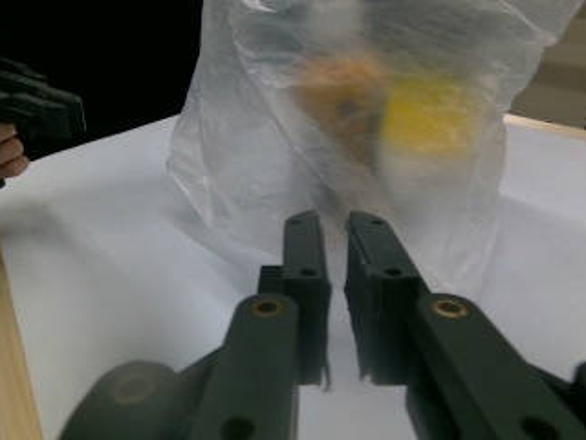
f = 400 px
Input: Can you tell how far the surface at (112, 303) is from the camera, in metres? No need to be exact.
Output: Approximately 0.29 metres.
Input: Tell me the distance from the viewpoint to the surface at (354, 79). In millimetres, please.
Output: Approximately 183 millimetres.
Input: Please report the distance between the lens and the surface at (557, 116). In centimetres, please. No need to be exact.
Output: Approximately 143 centimetres.
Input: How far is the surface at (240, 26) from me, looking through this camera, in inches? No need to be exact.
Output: Approximately 7 inches.
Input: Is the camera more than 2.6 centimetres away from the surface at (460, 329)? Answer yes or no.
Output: Yes.
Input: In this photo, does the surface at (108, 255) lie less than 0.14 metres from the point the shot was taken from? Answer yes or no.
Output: No.
